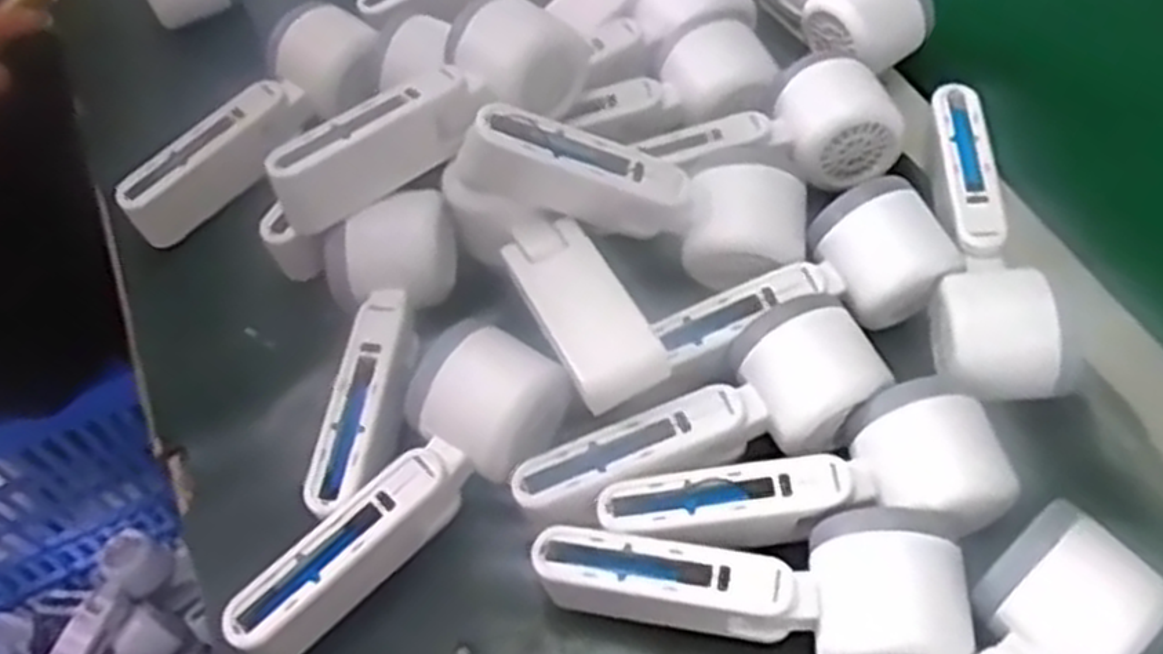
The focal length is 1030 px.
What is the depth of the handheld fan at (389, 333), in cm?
47.6
